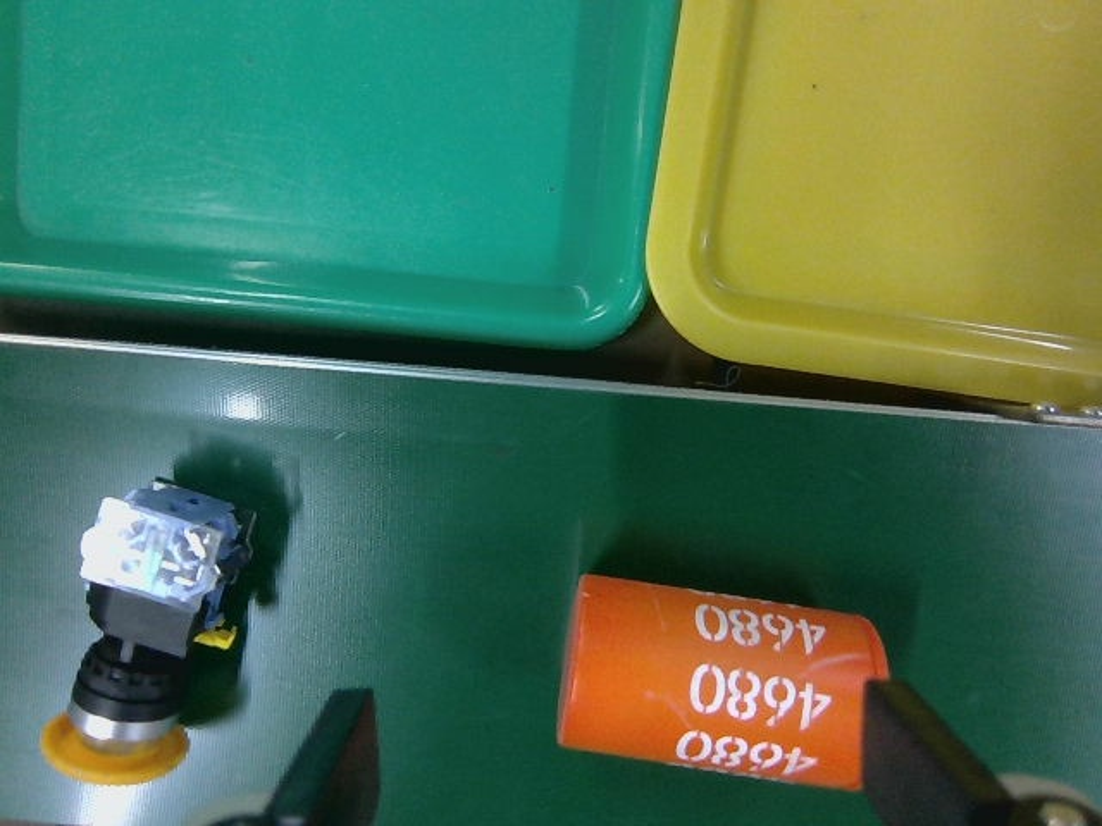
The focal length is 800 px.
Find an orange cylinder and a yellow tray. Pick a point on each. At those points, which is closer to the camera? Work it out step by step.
Orange cylinder: pixel (682, 678), depth ≈ 20.3 cm
Yellow tray: pixel (879, 207), depth ≈ 28.7 cm
Compare the depths: 20.3 < 28.7
Closer to the camera: orange cylinder
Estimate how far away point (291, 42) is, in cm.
28.1
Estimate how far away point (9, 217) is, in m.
0.286
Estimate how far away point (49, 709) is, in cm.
24.5
